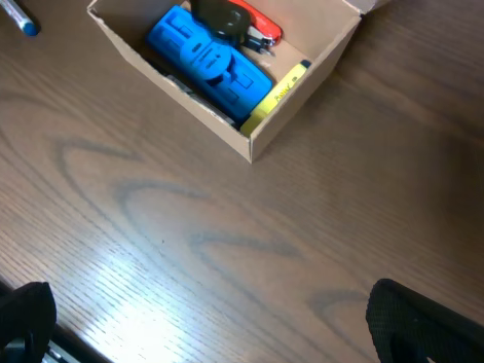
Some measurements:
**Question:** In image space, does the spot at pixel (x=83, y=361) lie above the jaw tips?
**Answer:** No.

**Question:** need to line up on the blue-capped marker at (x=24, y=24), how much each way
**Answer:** Left 22.2 centimetres, then up 8.1 centimetres.

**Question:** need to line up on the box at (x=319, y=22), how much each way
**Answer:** Right 10.2 centimetres, then up 8.0 centimetres.

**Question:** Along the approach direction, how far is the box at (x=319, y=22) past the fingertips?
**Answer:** 27.4 centimetres.

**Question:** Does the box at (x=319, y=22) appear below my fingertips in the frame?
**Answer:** No.

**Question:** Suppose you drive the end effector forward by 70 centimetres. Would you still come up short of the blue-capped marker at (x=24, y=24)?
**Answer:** No.

